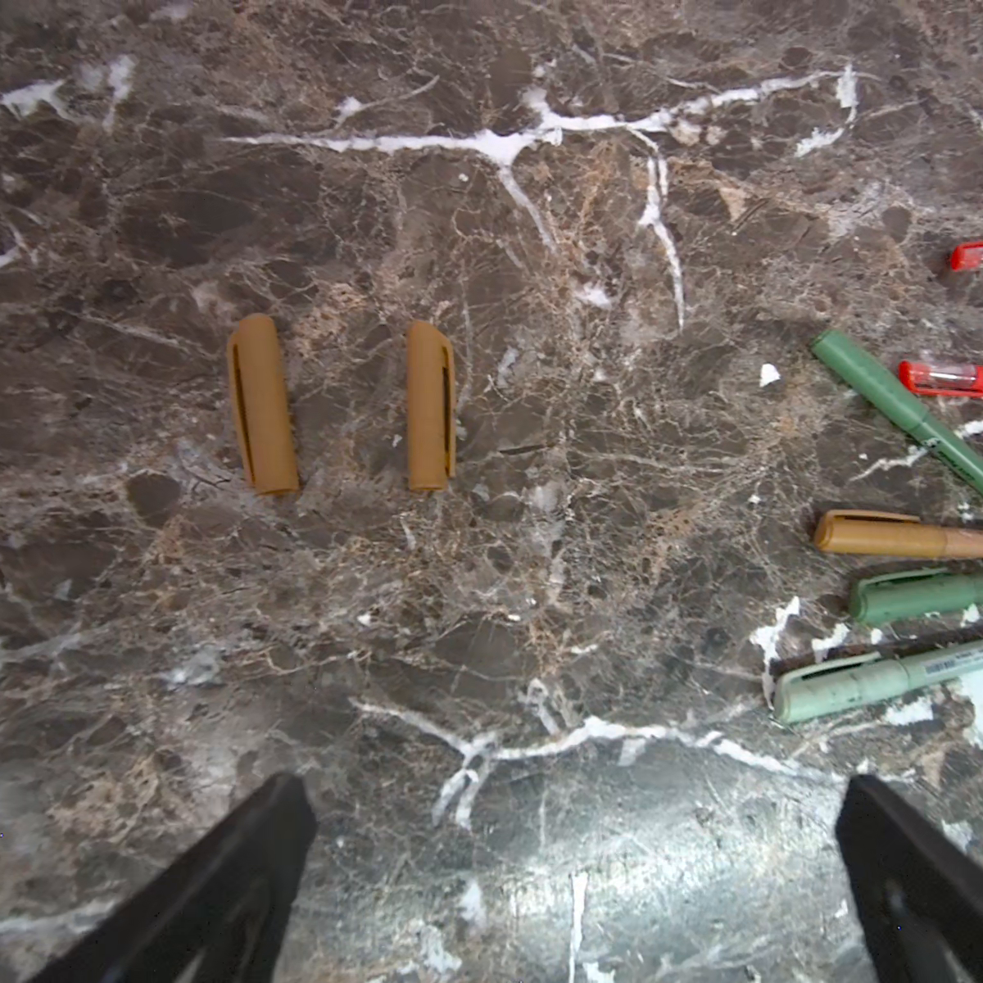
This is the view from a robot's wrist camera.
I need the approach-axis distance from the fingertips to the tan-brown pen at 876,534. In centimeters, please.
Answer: approximately 13.7 cm
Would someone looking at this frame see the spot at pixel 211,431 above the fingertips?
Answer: yes
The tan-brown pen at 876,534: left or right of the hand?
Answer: right
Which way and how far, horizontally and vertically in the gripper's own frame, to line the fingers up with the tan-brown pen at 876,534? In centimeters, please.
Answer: right: 13.2 cm and down: 3.1 cm
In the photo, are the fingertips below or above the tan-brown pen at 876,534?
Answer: below
